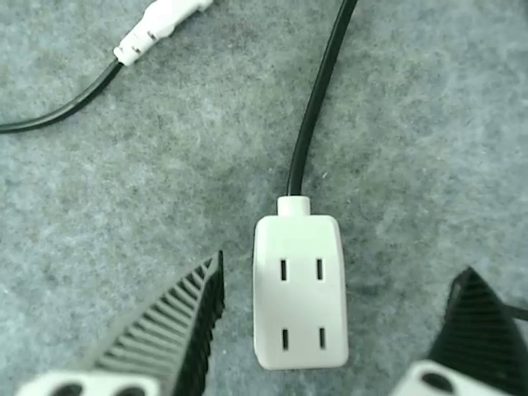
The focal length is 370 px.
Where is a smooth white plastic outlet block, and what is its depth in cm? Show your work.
Location: (299, 289)
Edge pixels: (298, 196), (301, 368)
Span in the image = sqrt((301 - 298)**2 + (368 - 196)**2) = 172 px
Actual span ~ 5.0 cm
Depth = focal length * actual span / span in the image = 370 * 5.0 / 172 = 10.8 cm
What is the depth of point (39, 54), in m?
0.12
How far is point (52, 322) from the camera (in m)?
0.14
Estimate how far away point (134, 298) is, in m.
0.14
